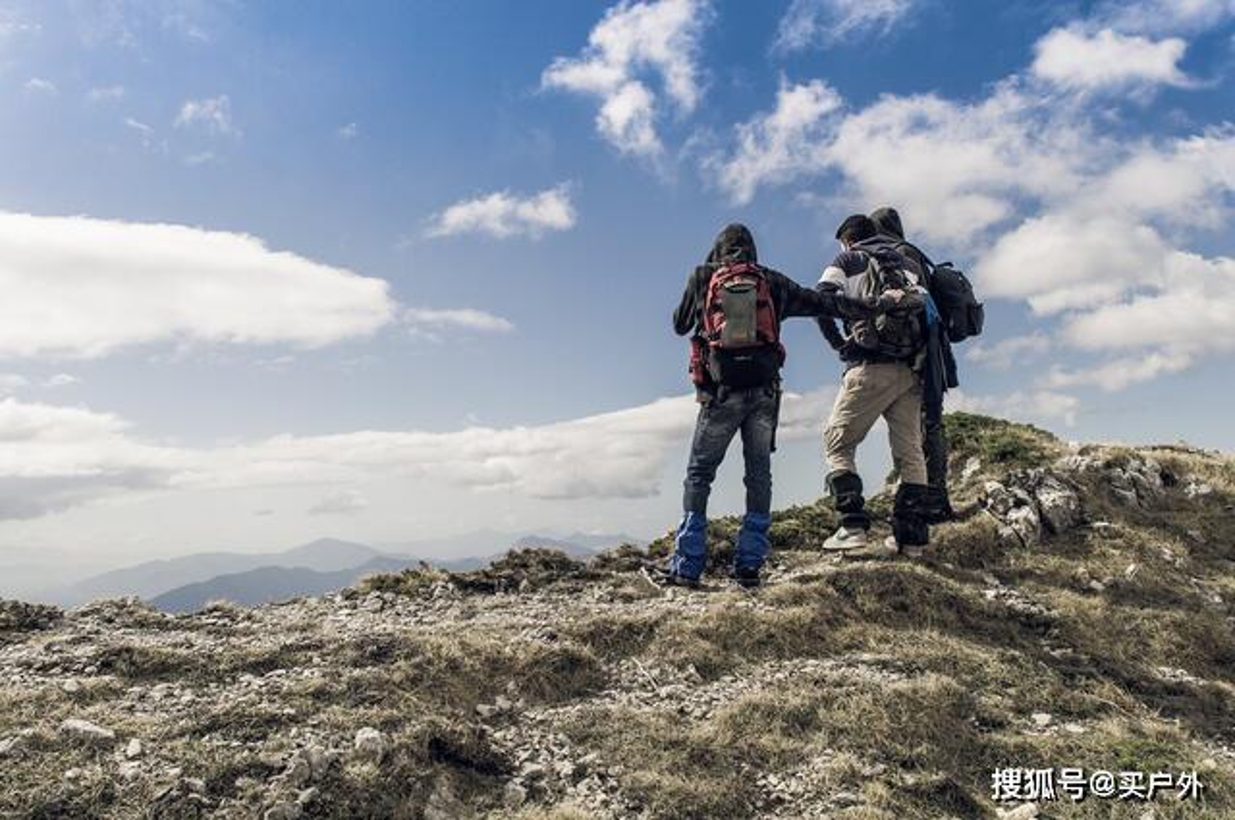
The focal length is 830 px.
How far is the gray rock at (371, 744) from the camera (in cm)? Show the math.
Endpoints: (371, 727), (371, 761)
Physical size ~ 25.1 cm
Size in pixels = 761 - 727 = 34 px
Depth = focal length * physical size / size in pixels = 830 * 25.1 / 34 = 612.7 cm
